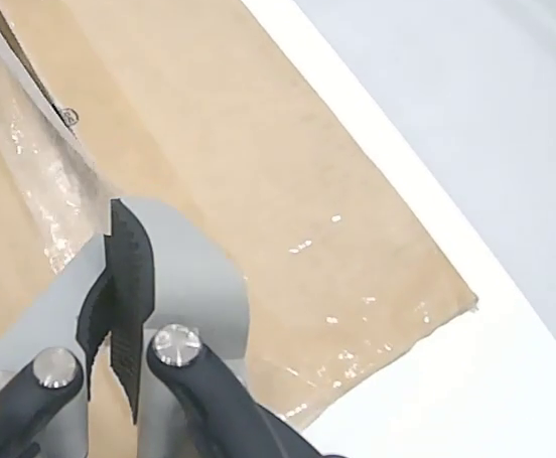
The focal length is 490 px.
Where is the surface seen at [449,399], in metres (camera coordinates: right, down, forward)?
(0.117, 0.121, 0.390)

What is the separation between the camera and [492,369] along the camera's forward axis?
404 millimetres

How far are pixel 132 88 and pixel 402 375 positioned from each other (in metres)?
0.284

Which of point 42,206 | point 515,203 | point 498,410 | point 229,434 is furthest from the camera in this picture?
point 515,203

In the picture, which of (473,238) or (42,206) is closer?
(42,206)

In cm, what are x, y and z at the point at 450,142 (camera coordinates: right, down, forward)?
(35.3, -17.8, 114.2)

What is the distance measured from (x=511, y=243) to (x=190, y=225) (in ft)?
3.606

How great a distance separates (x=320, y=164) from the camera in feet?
0.772

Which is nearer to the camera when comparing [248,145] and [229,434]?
[229,434]

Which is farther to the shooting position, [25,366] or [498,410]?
[498,410]

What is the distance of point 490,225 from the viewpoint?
3.613 ft

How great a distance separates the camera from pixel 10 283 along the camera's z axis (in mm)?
190

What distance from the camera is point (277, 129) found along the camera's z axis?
0.235 m

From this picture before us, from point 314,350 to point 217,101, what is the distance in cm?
11.9

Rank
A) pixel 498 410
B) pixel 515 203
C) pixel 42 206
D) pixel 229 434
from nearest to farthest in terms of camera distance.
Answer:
pixel 229 434 < pixel 42 206 < pixel 498 410 < pixel 515 203

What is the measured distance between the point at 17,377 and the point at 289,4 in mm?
456

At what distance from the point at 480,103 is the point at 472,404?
0.932 meters

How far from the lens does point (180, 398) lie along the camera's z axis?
0.253 feet

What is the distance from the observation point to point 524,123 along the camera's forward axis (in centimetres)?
118.7

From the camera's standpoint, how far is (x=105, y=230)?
202 millimetres

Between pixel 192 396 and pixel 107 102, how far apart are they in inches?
6.88

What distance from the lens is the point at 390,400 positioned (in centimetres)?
38.1

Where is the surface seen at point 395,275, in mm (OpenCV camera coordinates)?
(47, 20, 226)
